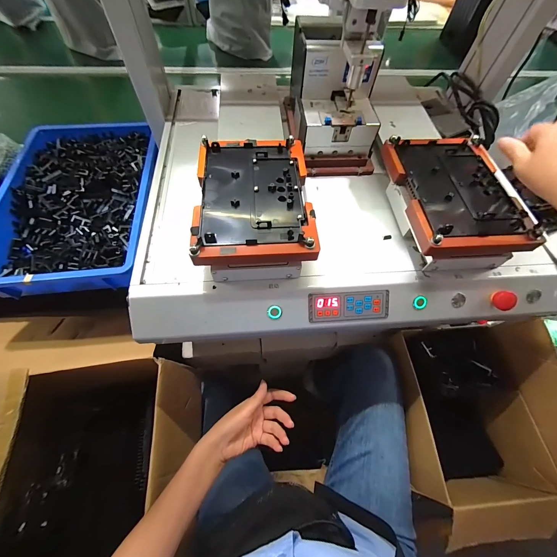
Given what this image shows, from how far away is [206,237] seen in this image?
318 millimetres

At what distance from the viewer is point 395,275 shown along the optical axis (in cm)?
38.8

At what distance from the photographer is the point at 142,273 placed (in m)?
0.375

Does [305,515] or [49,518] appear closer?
[305,515]

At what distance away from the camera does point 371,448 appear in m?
0.523

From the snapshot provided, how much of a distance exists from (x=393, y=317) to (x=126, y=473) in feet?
2.342

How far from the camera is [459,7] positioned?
1.042m

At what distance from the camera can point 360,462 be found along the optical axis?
1.723 feet

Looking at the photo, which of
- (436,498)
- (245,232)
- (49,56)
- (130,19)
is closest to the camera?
(245,232)

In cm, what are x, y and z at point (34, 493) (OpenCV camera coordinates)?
(-57.3, 50.4, 62.7)

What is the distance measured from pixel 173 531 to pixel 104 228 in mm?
524

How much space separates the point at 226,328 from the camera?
398mm

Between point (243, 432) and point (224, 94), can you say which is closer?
point (243, 432)

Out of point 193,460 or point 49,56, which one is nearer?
point 193,460

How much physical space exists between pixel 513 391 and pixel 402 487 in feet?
1.006

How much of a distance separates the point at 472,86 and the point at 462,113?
53 mm

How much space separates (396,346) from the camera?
1.995ft

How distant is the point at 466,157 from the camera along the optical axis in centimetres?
41.8

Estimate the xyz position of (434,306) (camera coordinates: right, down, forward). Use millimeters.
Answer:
(233, 41, 393)

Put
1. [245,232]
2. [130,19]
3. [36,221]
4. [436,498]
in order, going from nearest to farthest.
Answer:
[245,232] → [130,19] → [436,498] → [36,221]

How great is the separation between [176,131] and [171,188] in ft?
0.518

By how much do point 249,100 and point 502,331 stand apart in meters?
0.719

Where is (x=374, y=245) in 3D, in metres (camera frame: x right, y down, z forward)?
(0.150, -0.052, 0.411)
